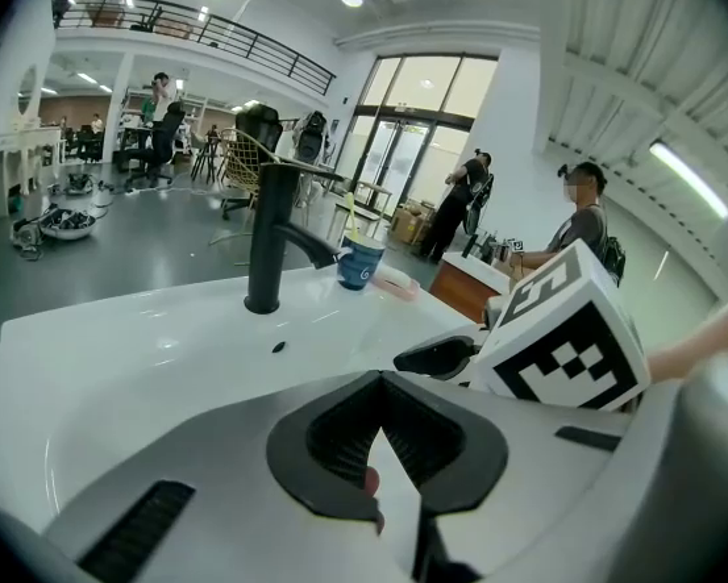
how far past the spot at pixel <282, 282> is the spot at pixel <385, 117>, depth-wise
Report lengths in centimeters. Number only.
303
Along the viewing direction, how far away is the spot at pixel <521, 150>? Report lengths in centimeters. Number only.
207
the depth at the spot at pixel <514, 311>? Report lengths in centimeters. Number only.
9
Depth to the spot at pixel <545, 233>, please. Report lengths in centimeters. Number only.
223
